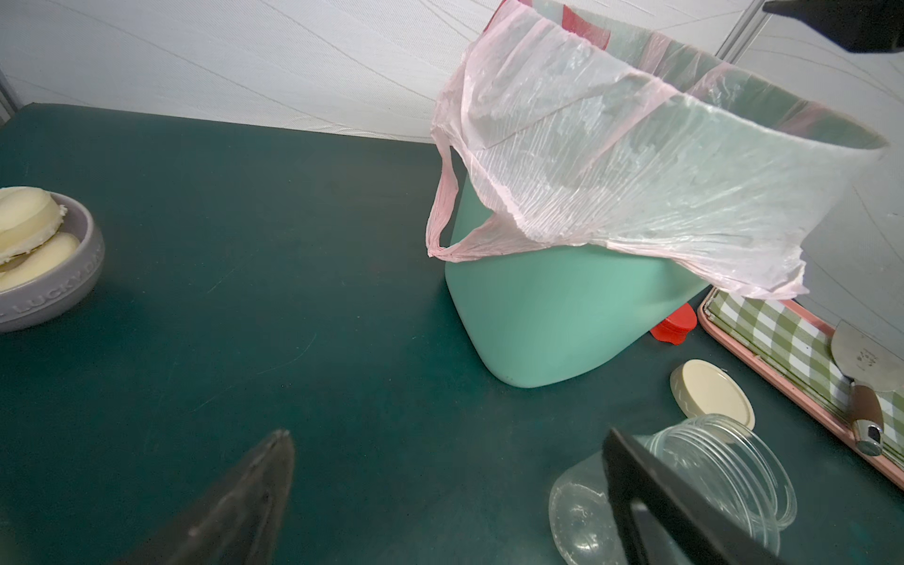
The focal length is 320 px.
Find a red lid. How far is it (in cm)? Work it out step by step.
Pixel: (673, 328)
Endpoints: (661, 340), (695, 314)
Apparent span = √((695 - 661)² + (340 - 314)²) = 43 px
Real span ≈ 5.7 cm
Depth = focal length × real span / apparent span = 320 × 5.7 / 43 = 42.4 cm
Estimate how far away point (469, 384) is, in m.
0.310
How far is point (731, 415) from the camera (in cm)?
33.7
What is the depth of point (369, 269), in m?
0.374
